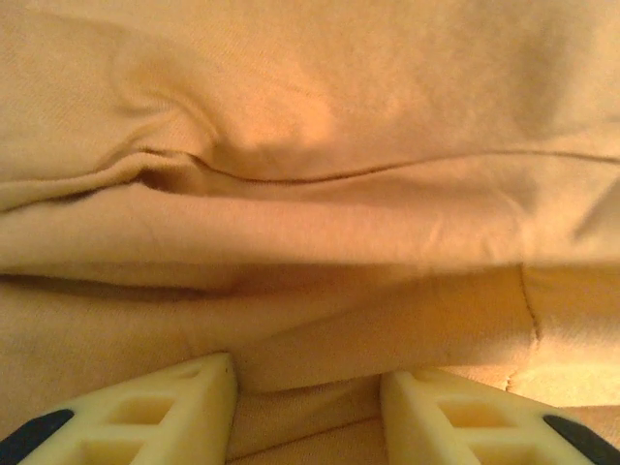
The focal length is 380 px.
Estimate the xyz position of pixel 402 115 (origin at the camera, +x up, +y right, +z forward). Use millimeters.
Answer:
(29, 24, 91)

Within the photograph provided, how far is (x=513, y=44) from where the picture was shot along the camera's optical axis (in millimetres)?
87

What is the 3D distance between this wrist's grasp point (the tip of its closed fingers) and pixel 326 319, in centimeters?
1.4

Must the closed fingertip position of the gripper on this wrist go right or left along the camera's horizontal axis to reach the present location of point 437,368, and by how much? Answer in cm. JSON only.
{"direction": "right", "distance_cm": 2.9}

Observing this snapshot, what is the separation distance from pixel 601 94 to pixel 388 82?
4.9 cm

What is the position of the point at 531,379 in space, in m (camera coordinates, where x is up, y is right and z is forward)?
(-0.037, 0.059, 0.097)

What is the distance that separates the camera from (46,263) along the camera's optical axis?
87mm

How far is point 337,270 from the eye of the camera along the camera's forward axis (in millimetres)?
94

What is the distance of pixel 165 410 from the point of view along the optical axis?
71 millimetres

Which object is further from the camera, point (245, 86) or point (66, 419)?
point (245, 86)

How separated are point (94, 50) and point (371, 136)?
68mm

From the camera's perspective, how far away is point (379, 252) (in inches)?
3.52

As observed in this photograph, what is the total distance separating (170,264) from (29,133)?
4.2 centimetres

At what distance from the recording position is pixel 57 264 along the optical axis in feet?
0.29

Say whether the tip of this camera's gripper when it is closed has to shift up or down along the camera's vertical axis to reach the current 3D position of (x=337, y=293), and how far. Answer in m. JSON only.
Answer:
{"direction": "up", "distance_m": 0.020}

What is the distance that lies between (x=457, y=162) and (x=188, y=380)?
78mm

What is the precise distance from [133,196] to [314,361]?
58mm

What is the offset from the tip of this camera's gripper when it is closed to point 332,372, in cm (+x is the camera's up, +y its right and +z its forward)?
(0.2, 0.6, -0.3)

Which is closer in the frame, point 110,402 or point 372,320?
point 110,402

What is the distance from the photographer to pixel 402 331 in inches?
3.58

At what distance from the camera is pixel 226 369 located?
8.9 centimetres

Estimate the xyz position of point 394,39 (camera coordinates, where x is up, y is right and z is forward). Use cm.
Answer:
(4.5, 2.1, 8.7)

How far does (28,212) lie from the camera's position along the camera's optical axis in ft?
0.28

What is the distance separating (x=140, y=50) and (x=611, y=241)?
12.3 centimetres

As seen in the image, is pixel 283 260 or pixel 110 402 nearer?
pixel 110 402
